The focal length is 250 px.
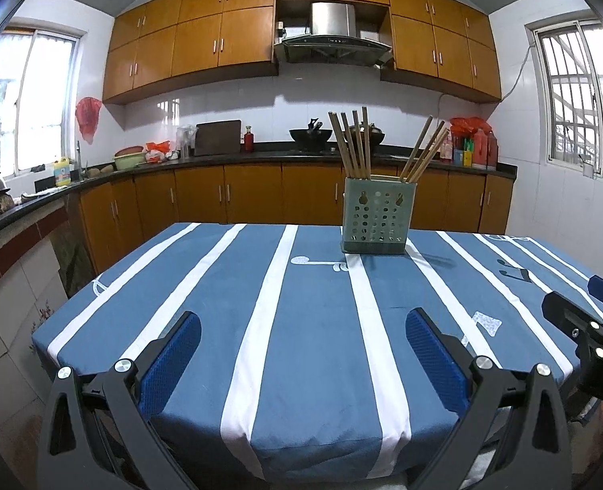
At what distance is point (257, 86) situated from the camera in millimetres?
1777

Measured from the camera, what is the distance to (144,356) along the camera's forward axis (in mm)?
75

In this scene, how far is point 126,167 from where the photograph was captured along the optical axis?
66.31 inches

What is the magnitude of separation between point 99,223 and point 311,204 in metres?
1.40

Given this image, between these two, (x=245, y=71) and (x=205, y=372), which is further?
(x=245, y=71)

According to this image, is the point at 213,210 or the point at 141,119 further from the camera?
the point at 141,119

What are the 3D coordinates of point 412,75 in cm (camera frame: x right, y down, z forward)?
(88.1, -134.4, 147.8)

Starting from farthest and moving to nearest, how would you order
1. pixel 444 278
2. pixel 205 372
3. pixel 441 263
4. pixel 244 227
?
1. pixel 244 227
2. pixel 441 263
3. pixel 444 278
4. pixel 205 372

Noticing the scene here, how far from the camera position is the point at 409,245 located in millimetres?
507

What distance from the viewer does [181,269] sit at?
15.53 inches

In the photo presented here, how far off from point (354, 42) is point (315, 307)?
180.4 cm

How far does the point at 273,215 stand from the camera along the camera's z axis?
161.7cm

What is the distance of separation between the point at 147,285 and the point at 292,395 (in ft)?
0.95

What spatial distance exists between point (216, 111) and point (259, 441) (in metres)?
2.27

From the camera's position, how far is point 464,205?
1.56m

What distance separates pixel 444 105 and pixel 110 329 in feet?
8.66

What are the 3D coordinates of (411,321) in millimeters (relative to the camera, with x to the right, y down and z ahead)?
(54, 38, 109)

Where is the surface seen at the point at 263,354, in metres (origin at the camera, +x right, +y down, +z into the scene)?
(-0.039, 0.112, 0.235)

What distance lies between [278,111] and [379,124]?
875mm

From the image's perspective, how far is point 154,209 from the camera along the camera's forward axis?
1589 mm

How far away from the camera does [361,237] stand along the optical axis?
45.8 centimetres

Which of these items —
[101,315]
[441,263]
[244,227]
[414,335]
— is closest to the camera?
[414,335]

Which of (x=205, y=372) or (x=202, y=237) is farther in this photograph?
(x=202, y=237)
